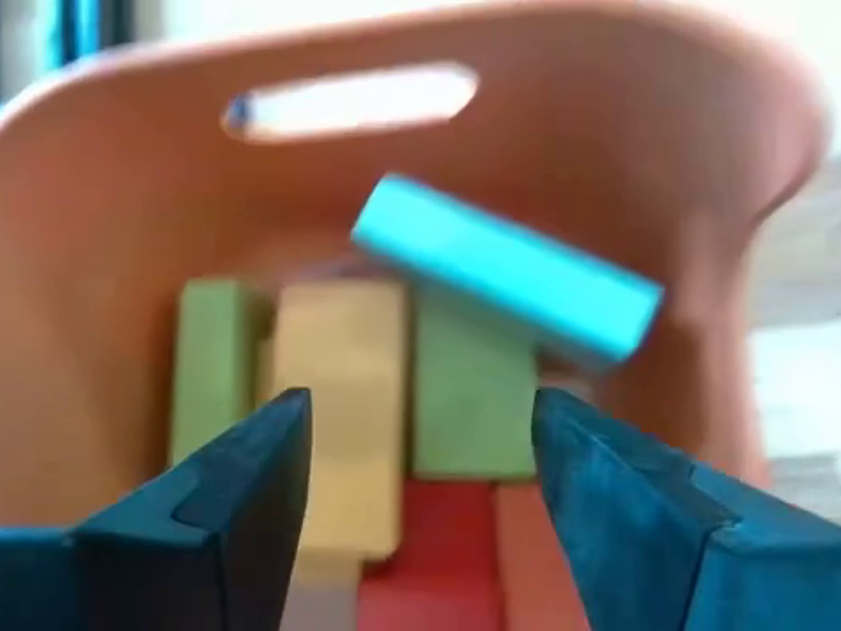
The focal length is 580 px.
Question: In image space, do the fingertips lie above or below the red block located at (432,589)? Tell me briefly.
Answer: The fingertips appear above the red block located at (432,589) in the camera image.

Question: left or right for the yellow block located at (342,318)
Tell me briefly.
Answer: My answer: left.

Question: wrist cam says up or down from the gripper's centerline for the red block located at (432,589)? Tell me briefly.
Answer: Direction: down.

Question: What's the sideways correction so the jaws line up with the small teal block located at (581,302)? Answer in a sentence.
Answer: It's 3.1 centimetres to the right.

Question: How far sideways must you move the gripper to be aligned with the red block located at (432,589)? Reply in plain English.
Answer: Roughly 0.3 centimetres to the right for the red block located at (432,589).

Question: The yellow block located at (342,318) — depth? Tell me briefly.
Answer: Roughly 13.8 centimetres from the viewpoint.

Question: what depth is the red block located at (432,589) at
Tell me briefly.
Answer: Close to 13.1 centimetres.

